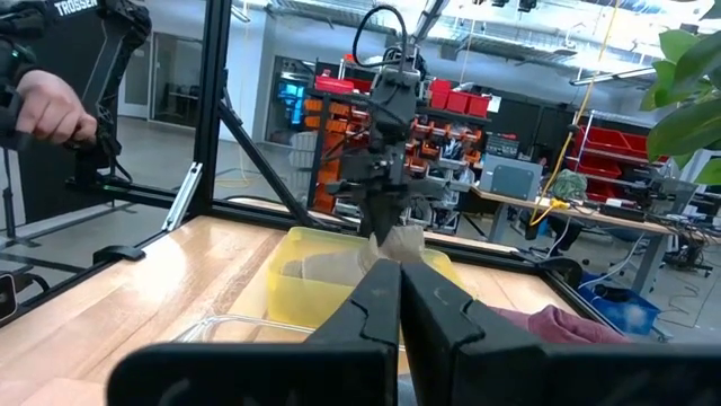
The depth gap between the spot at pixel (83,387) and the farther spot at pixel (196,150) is 41 centimetres.
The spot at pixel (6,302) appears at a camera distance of 35 centimetres.
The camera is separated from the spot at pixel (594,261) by 341 centimetres.
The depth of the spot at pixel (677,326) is 243 centimetres.
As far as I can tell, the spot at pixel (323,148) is 254 centimetres from the camera.
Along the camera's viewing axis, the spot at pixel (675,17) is 355 centimetres out.
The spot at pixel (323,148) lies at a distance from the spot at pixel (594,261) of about 277 centimetres.
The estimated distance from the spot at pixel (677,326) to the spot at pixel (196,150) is 314 centimetres.
